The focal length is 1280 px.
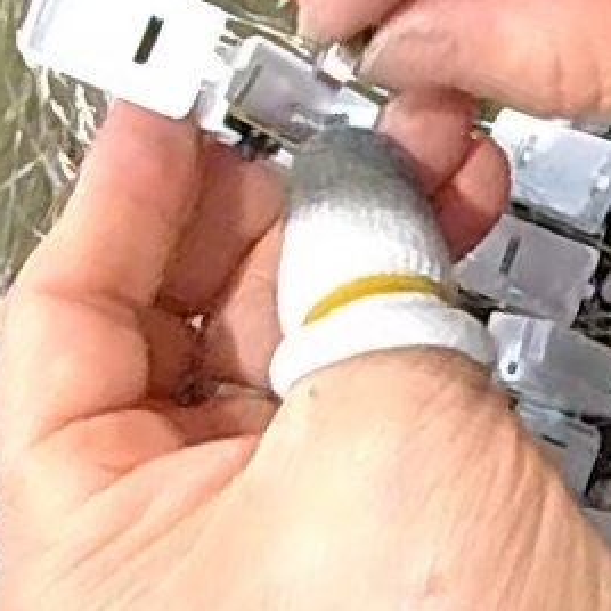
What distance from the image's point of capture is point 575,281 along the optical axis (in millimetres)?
257

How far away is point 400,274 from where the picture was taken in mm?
166

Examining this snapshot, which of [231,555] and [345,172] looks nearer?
[231,555]

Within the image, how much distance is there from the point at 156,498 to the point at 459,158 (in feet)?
0.244

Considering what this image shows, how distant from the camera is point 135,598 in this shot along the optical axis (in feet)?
0.514

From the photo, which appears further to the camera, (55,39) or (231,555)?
(55,39)

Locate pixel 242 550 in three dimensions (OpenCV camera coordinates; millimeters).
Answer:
(-7, 29, 156)

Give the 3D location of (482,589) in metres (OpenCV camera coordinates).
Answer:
(0.020, 0.032, 0.147)

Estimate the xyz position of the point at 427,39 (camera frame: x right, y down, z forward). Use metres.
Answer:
(0.016, -0.036, 0.169)

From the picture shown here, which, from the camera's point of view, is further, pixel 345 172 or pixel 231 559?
pixel 345 172

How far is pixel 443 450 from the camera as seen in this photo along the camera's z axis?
0.151m

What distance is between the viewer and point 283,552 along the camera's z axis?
0.154 meters

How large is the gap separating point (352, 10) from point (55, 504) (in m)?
0.073

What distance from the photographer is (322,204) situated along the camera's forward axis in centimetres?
17.7

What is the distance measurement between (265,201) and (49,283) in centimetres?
4.2

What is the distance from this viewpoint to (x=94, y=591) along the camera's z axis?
0.516 feet

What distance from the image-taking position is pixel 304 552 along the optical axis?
0.153 m

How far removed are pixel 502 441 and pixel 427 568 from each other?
0.71 inches

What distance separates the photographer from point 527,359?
241mm

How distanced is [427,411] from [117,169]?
0.200 ft
